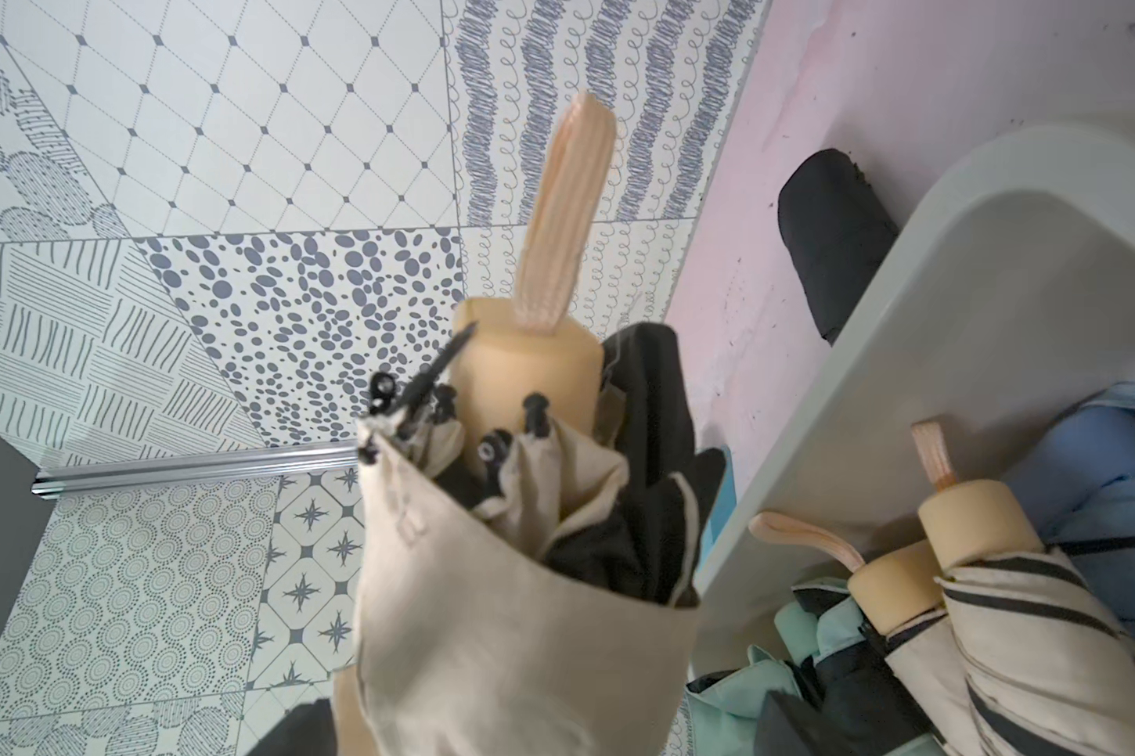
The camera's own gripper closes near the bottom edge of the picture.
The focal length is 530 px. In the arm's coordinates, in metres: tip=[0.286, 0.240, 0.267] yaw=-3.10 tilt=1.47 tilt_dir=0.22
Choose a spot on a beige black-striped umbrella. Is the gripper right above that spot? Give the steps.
Beige black-striped umbrella: at (1063, 700)
Spot straight below the gripper: (651, 717)
Error right in the image ≈ -0.011 m (measured in the arm's xy plane; from this camera angle, the point appears right of the landing spot)
Error up in the image ≈ -0.035 m (measured in the arm's xy plane; from this camera angle, the point appears above the landing spot)
Image right, in the arm's axes = (cos(yaw), sin(yaw)) = (cos(-3.10), sin(-3.10)) = (-0.999, -0.042)
Image up, in the arm's axes = (-sin(yaw), cos(yaw)) = (0.042, -0.999)
Move = error right × image right + error up × image up = -0.011 × (-0.999, -0.042) + (-0.035) × (0.042, -0.999) = (0.010, 0.035) m
Goal = tip + move = (0.286, 0.240) + (0.010, 0.035) = (0.296, 0.275) m
Distance to move = √(0.010² + 0.035²) = 0.036 m
Lined up (within 0.02 m)? 0.036 ≥ 0.02, so no
